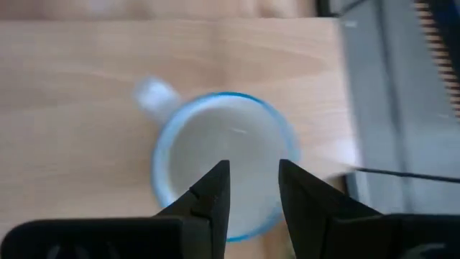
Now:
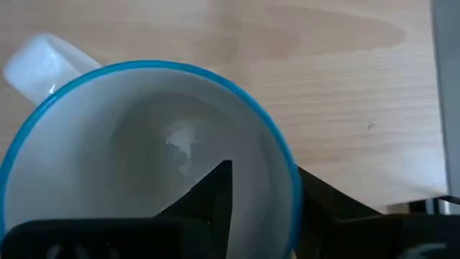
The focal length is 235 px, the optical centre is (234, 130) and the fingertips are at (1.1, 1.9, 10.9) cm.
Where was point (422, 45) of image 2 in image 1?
[335, 72]
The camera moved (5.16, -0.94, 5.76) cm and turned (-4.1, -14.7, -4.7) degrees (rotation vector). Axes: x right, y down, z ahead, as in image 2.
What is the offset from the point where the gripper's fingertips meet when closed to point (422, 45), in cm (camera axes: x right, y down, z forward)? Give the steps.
Same point in image 1: (335, 72)
Lens distortion: small, but the point shifts too little to triangulate reliably
Depth by eye ≈ 18.6 cm
Right of the camera ≈ 15.1 cm
Down from the camera ≈ -6.8 cm
Offset = (right, down, depth) - fingertips = (15.1, -6.8, 18.6) - (1.1, 1.9, 10.9) = (14.0, -8.7, 7.7) cm
Between the fingers? no
